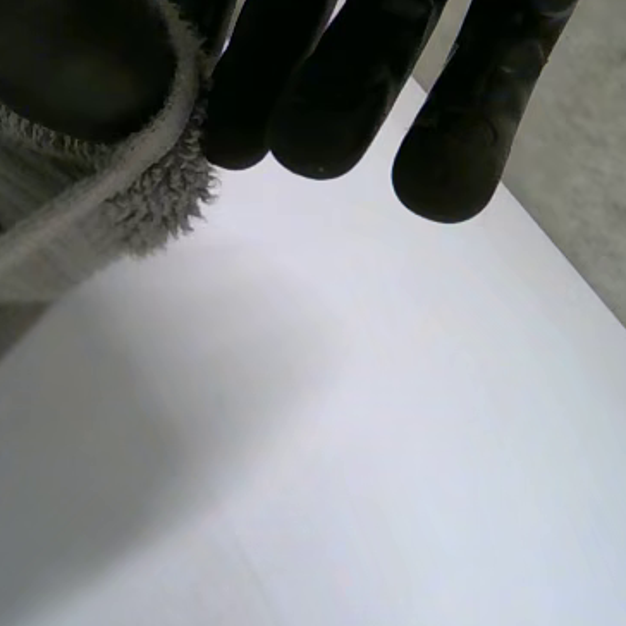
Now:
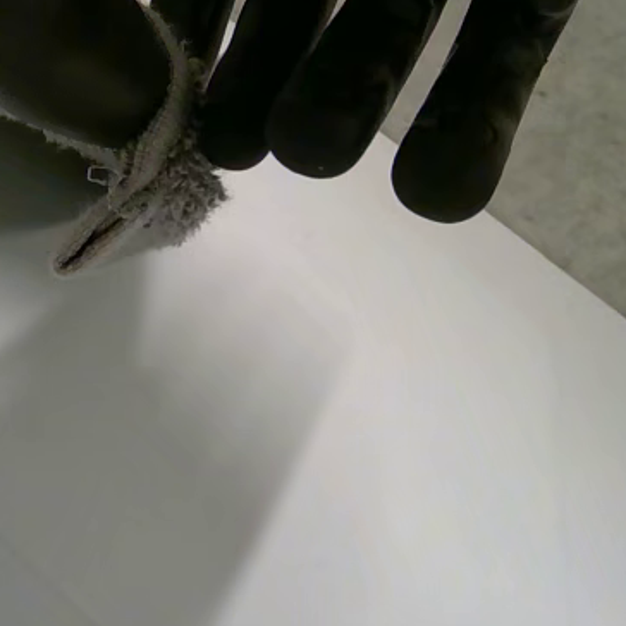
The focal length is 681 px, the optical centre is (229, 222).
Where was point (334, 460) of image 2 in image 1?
out of view
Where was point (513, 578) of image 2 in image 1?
out of view
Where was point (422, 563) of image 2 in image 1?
out of view
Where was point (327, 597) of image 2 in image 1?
out of view
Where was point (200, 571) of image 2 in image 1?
out of view
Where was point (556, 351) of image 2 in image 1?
out of view
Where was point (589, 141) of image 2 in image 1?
out of view
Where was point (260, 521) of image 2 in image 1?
out of view
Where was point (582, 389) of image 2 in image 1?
out of view
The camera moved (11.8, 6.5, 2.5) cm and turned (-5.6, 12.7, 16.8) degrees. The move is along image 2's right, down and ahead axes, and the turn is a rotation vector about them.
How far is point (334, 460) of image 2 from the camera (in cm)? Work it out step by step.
Same point in image 1: out of view, so can't triangulate
Depth ≈ 24.0 cm
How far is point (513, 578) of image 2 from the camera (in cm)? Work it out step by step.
Same point in image 1: out of view, so can't triangulate
Depth ≈ 24.2 cm
